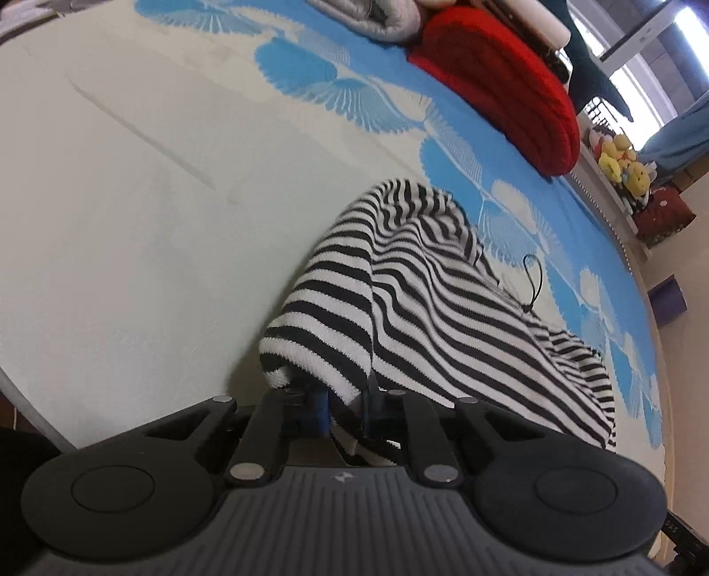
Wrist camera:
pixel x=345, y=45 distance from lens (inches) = 20.2
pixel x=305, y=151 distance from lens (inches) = 11.8
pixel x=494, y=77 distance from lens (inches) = 24.7
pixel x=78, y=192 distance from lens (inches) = 6.6
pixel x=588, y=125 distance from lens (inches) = 57.5
